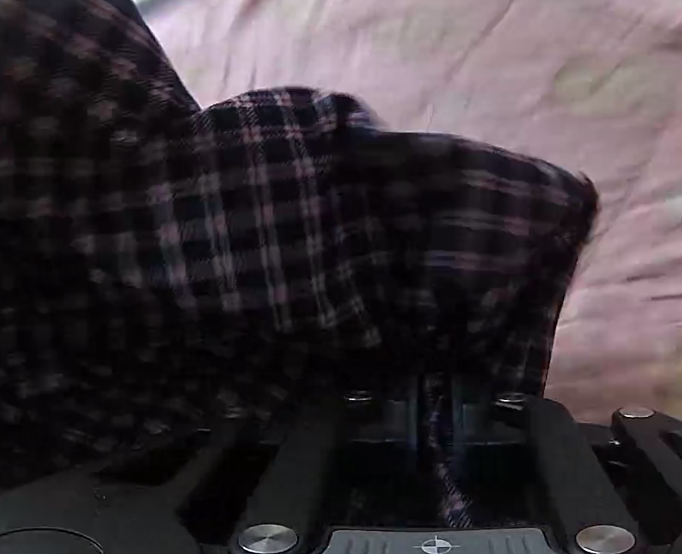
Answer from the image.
Input: how far apart the point at (168, 519) and the point at (96, 492)
Use millimetres.
Output: 13 mm
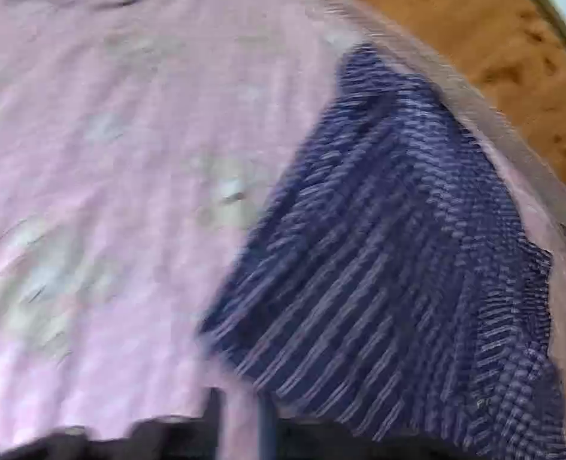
Input: how far apart the point at (444, 97) and the point at (102, 39)
Use millimetres.
Output: 410 mm
